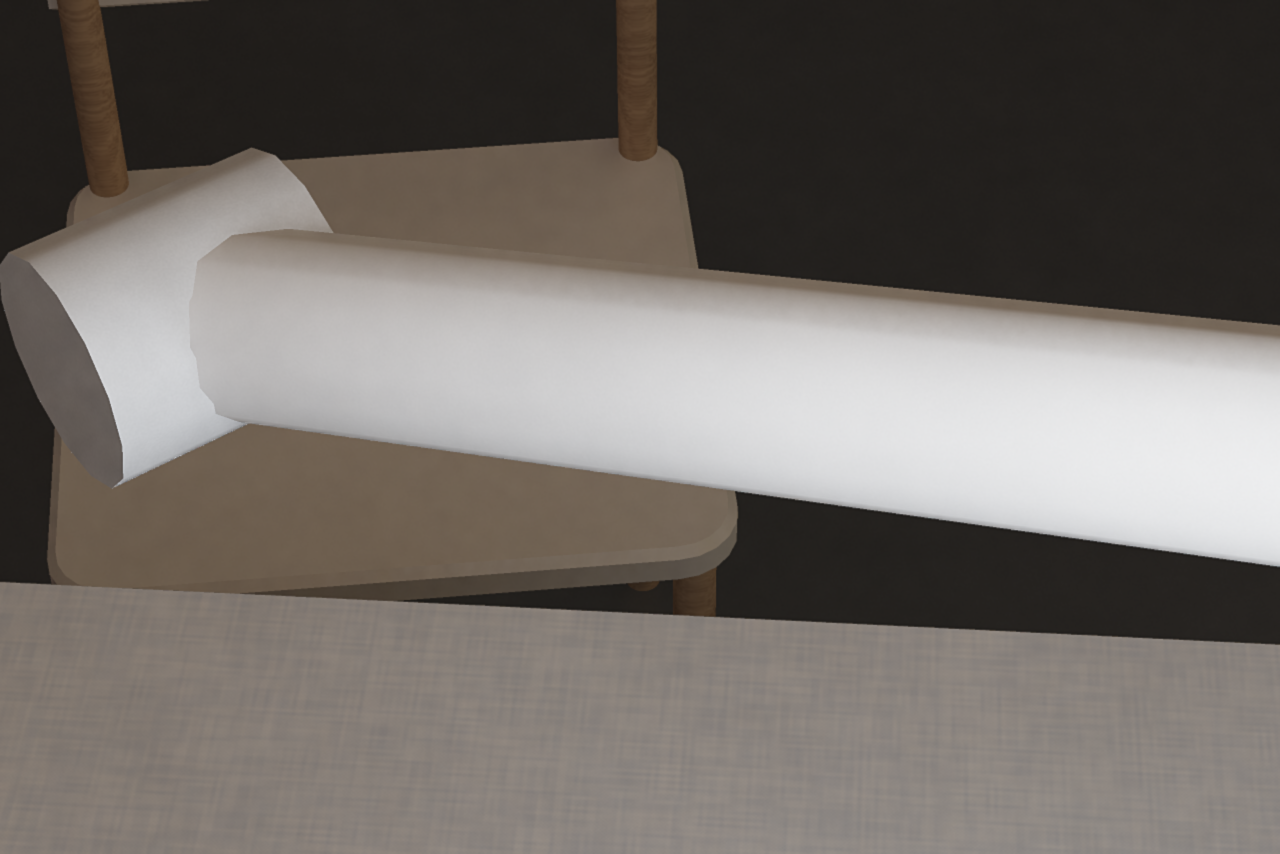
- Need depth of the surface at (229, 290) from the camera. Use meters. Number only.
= 0.82
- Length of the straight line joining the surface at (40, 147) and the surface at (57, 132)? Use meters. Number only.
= 0.03
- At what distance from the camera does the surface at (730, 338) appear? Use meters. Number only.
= 0.74
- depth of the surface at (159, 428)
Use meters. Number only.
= 0.83
